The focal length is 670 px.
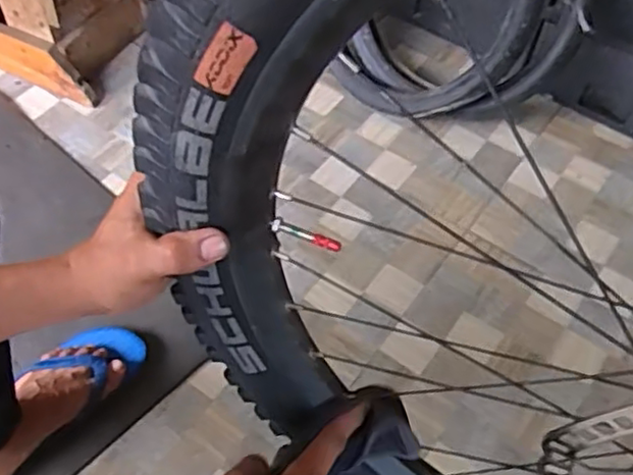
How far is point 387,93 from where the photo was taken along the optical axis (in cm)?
119.3

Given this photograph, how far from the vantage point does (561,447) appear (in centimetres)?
32.7

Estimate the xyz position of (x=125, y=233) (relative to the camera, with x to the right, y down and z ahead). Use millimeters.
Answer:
(-117, -2, 402)

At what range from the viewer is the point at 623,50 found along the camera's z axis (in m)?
1.139

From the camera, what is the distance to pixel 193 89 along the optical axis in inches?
11.32

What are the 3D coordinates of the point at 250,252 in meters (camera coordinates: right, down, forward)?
(-0.041, 0.009, 0.403)

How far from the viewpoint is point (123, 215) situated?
1.352 ft

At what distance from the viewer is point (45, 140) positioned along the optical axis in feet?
3.721

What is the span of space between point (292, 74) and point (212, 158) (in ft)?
0.249

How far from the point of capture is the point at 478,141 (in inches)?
47.09

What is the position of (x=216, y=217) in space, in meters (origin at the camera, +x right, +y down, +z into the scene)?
(-0.057, -0.011, 0.372)

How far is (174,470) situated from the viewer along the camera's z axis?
83.1 centimetres

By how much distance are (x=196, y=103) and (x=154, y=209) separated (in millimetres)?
99

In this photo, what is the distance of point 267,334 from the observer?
1.508 feet
